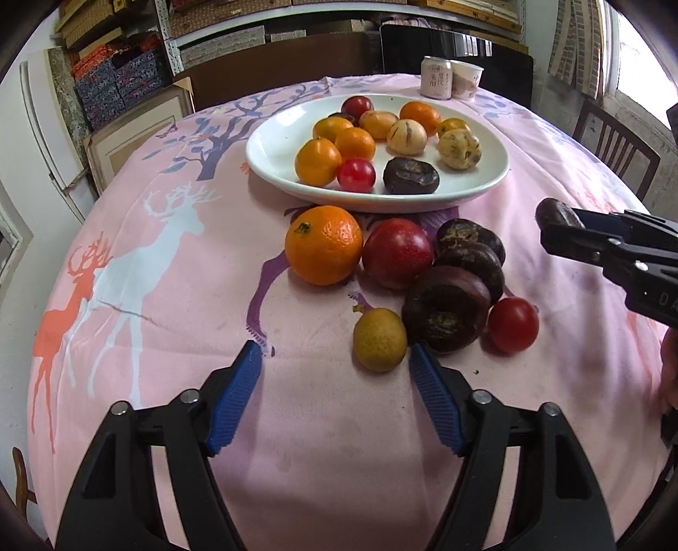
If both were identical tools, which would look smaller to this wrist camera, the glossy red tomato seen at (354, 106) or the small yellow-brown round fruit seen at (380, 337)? The glossy red tomato
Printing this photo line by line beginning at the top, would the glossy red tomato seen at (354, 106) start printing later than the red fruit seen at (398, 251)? No
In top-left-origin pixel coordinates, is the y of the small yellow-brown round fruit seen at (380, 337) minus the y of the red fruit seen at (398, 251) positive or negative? Positive
